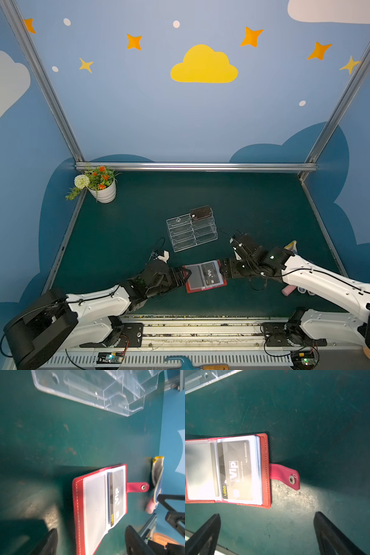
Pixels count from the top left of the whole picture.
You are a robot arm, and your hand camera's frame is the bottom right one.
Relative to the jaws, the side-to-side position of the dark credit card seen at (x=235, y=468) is 4.4 cm to the left.
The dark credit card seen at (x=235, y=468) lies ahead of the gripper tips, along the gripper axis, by 8.6 cm.
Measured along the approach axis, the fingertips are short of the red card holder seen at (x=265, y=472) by 7.4 cm.
